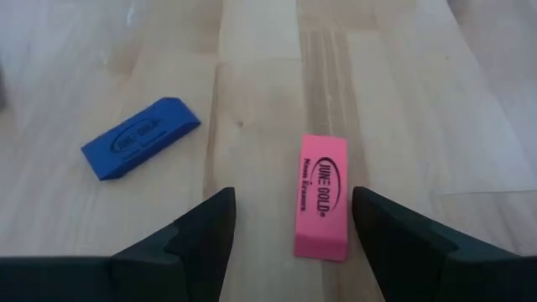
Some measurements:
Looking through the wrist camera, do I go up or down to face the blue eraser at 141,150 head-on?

Looks like up.

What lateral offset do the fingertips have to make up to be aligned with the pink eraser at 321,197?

About 0.9 centimeters to the right, I think.

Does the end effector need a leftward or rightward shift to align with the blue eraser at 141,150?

Looks like left.

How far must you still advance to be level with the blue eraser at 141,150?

Still 1.4 centimeters.

